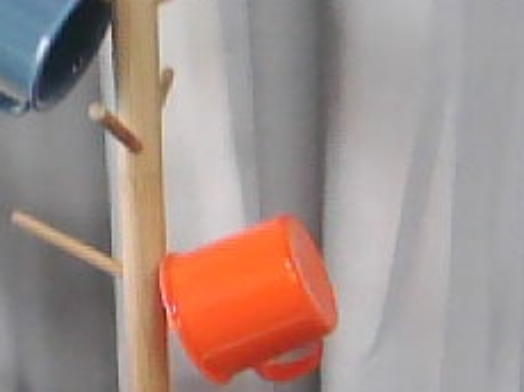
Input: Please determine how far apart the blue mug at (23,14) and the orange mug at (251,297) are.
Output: 166 mm.
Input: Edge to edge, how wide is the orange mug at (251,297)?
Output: 82 mm.
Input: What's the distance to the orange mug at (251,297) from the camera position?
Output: 547 mm.
